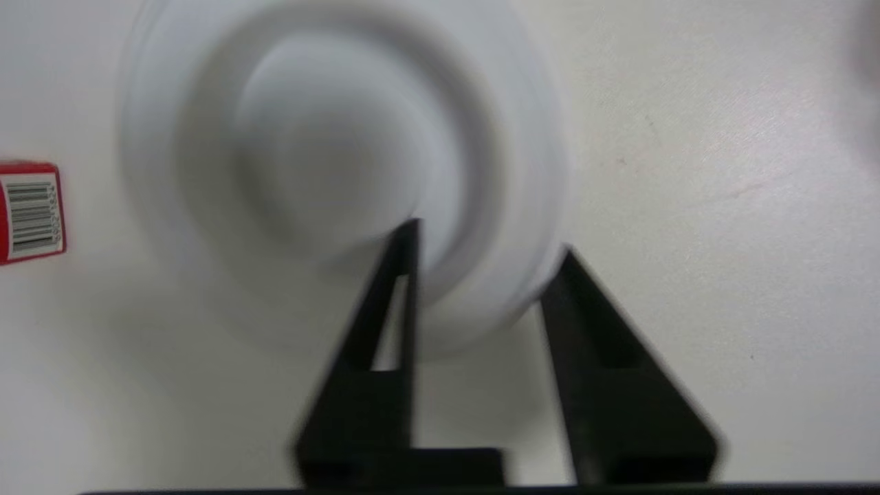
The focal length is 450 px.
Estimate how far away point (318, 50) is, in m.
0.167
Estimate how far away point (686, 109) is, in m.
0.126
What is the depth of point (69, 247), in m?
0.168
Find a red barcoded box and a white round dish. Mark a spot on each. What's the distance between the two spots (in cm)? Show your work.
Red barcoded box: pixel (29, 213), depth ≈ 15.0 cm
White round dish: pixel (331, 150), depth ≈ 17.6 cm
Difference in the image plane ≈ 10.1 cm
Depth difference = 17.6 − 15.0 = 2.6 cm
Straight-line distance = √(difference in the image plane² + depth difference²) = √(10.1² + 2.6²) = 10.4 cm
